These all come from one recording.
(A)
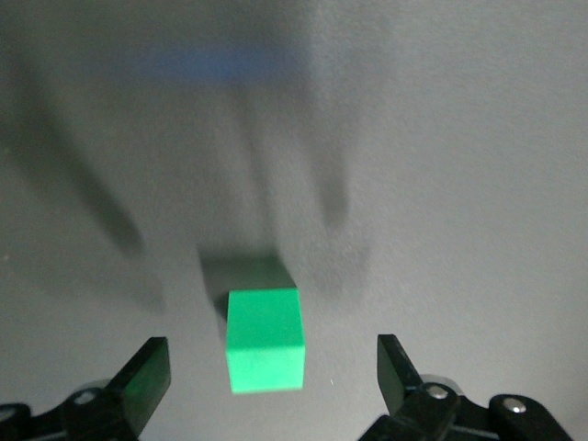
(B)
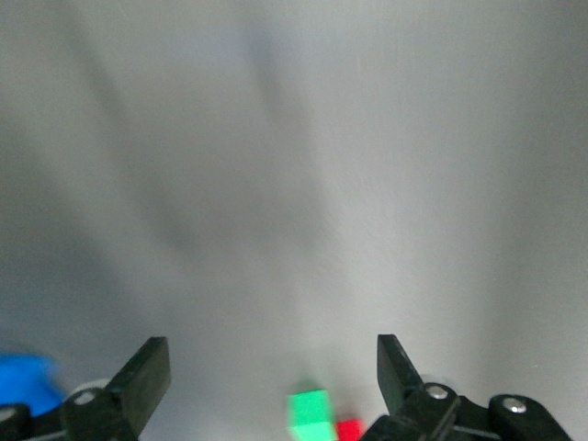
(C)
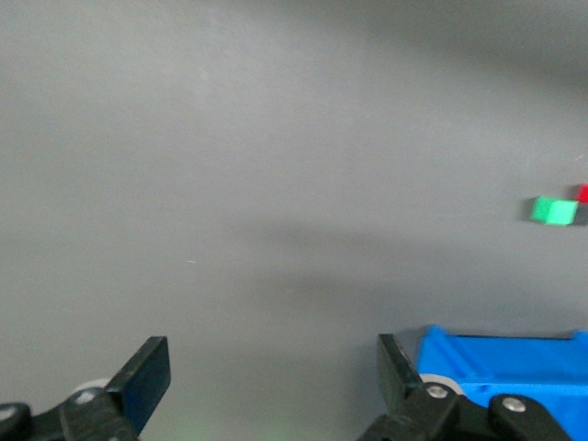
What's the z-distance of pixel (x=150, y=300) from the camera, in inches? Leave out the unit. 21.8
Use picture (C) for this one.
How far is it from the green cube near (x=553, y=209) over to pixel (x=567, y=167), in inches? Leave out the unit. 2.9
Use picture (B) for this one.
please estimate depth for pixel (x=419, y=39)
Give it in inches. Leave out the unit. 7.7
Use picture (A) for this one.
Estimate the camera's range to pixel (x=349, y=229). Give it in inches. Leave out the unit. 6.3
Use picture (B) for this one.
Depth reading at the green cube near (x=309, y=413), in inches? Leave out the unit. 13.6
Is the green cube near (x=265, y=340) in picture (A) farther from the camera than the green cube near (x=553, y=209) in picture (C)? no
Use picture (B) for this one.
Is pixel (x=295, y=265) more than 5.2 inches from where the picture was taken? yes
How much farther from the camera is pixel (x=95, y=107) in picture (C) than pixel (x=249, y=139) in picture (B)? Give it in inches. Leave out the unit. 10.1
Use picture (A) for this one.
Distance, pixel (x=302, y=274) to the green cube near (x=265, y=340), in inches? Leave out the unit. 1.4
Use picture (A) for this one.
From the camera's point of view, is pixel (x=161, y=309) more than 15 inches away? no
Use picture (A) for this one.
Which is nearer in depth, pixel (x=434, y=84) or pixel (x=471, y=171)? pixel (x=434, y=84)
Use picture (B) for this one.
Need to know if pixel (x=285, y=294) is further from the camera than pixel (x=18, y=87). yes
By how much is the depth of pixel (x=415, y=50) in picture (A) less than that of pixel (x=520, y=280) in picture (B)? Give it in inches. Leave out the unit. 7.0
